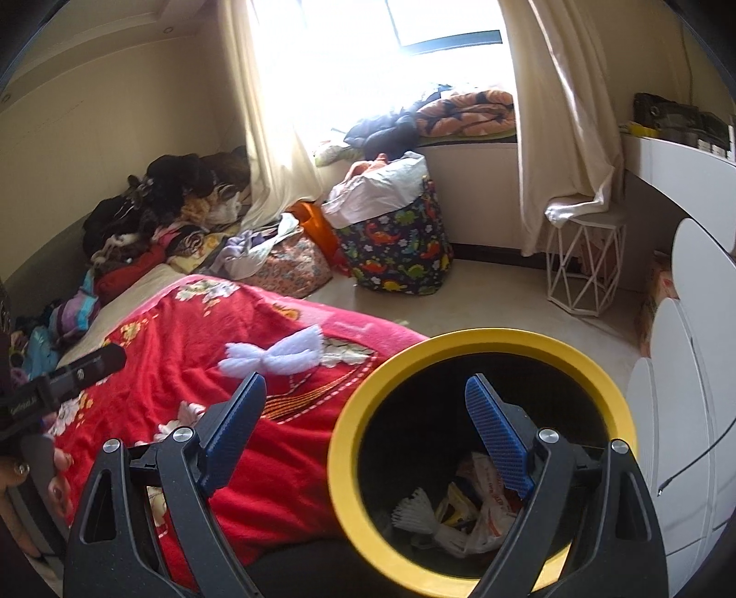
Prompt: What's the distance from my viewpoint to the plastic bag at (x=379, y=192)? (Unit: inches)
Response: The plastic bag at (x=379, y=192) sits about 41.9 in away.

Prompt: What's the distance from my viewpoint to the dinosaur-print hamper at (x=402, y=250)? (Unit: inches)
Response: The dinosaur-print hamper at (x=402, y=250) sits about 46.3 in away.

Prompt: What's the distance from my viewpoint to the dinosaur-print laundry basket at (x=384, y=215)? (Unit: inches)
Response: The dinosaur-print laundry basket at (x=384, y=215) sits about 43.1 in away.

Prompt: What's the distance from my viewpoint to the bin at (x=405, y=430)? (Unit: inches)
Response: The bin at (x=405, y=430) sits about 11.0 in away.

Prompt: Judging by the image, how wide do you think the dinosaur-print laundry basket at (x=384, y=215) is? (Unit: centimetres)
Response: About 49.1 cm across.

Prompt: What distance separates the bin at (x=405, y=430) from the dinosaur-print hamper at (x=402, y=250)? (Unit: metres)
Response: Roughly 0.973 m in a straight line.

